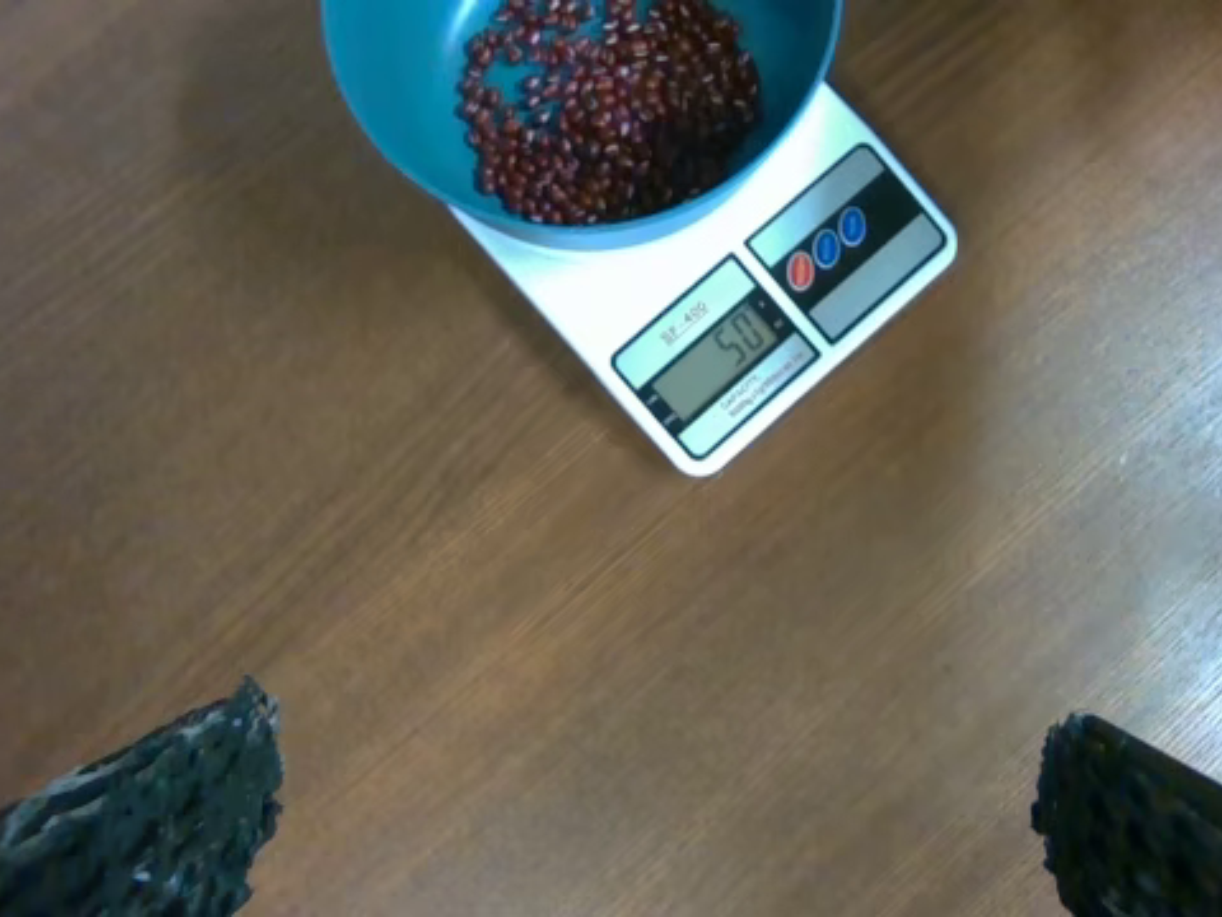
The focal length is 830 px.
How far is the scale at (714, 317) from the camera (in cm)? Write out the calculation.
Actual span ≈ 15.1 cm
Opposite edges: (576, 351), (851, 111)
Span in pixels = √((851 - 576)² + (351 - 111)²) = 365 px
Depth = focal length × actual span / span in pixels = 830 × 15.1 / 365 = 34.3 cm
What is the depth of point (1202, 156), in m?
0.363
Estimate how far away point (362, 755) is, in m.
0.336
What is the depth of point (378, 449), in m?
0.351
